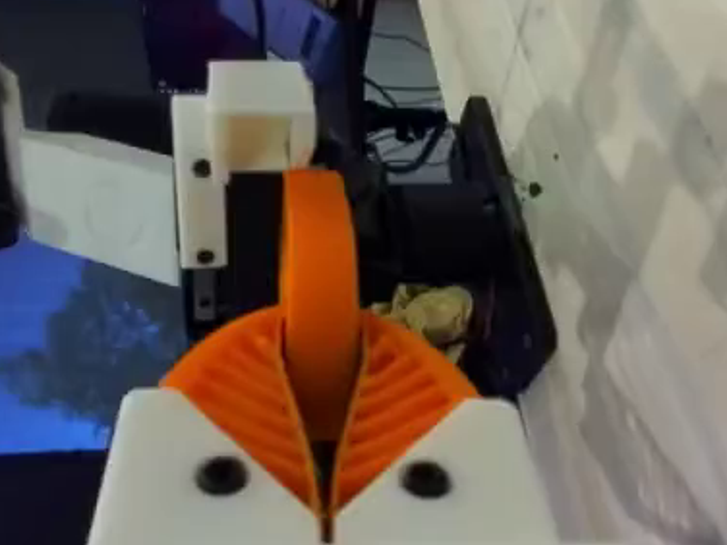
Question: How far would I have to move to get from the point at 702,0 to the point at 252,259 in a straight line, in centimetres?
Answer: Roughly 19.7 cm

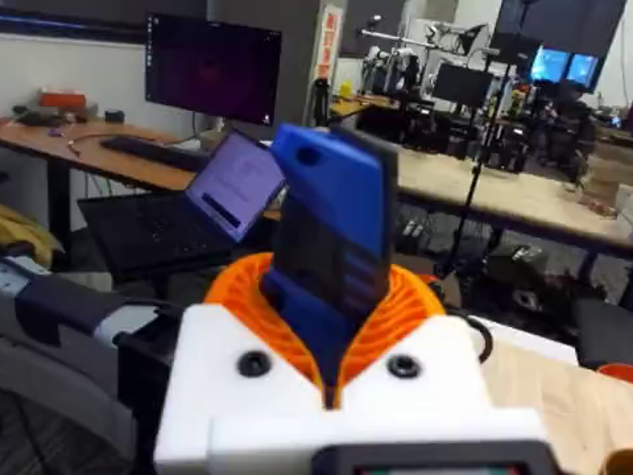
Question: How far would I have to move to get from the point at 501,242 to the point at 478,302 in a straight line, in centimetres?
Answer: Roughly 76.4 cm

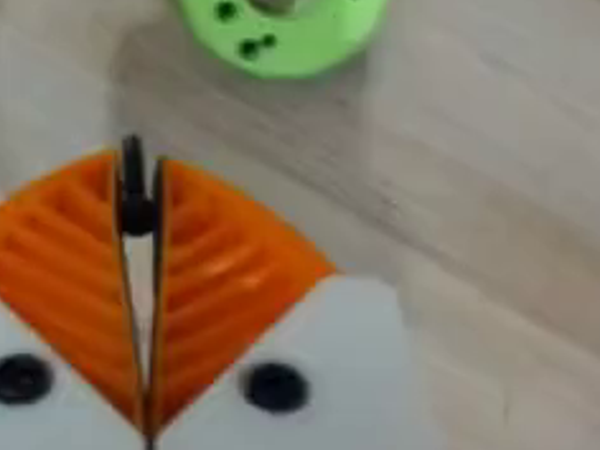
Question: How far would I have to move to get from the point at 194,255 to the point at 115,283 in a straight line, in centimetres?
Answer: Roughly 1.6 cm

